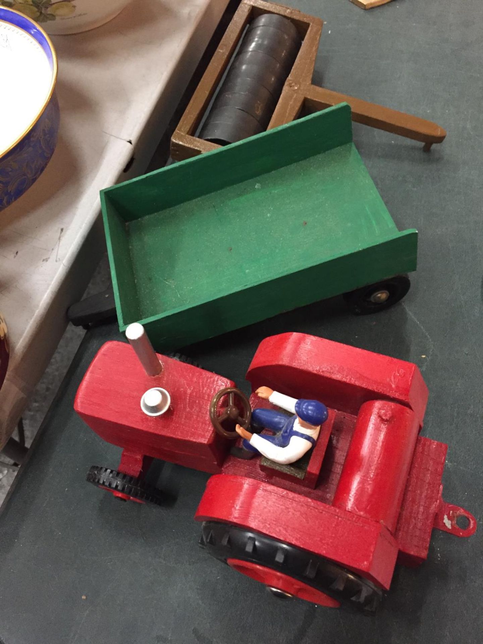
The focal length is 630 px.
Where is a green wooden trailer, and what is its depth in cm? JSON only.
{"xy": [253, 235], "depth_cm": 58.6}
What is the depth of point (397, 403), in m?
0.42
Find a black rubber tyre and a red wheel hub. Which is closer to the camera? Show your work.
Black rubber tyre: pixel (291, 563), depth ≈ 37.9 cm
Red wheel hub: pixel (282, 582), depth ≈ 42.0 cm
Compare the depths: 37.9 < 42.0
Closer to the camera: black rubber tyre
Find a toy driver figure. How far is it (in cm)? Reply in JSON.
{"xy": [283, 428], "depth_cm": 42.2}
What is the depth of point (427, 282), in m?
0.60
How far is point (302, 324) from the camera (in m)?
0.60
